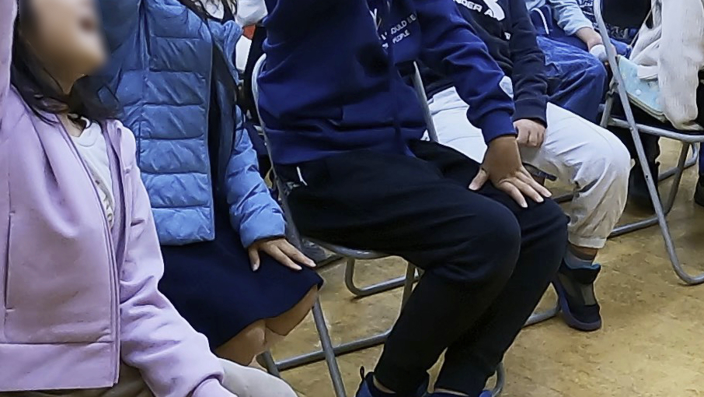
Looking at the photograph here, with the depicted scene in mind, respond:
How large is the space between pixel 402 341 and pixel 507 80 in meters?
0.85

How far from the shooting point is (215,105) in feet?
8.34

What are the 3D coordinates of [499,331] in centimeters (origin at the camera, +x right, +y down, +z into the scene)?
(30, 27, 287)

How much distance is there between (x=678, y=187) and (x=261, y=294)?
238 cm

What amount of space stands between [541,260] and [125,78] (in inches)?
38.0

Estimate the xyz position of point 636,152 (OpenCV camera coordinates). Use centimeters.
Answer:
(82, -13, 394)

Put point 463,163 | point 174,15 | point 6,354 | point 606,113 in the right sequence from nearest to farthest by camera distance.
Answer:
point 6,354, point 174,15, point 463,163, point 606,113

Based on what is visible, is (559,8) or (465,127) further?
(559,8)

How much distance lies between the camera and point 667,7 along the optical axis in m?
3.63

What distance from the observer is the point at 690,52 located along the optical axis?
3573 mm

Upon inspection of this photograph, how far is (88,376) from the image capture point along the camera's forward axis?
1.95m

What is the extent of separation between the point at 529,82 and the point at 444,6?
41 cm

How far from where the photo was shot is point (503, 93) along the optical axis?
3024 millimetres

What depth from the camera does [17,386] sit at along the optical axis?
1.92m

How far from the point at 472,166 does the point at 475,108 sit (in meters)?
0.13

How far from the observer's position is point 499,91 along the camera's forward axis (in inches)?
118

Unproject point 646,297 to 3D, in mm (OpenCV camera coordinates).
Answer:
(782, 264, 3657)

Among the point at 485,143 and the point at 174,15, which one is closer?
the point at 174,15

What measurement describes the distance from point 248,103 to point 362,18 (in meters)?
0.34

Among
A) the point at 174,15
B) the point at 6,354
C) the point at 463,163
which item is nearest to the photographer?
the point at 6,354

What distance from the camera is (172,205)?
8.09 feet

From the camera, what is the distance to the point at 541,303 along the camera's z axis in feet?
11.9

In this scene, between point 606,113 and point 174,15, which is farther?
point 606,113
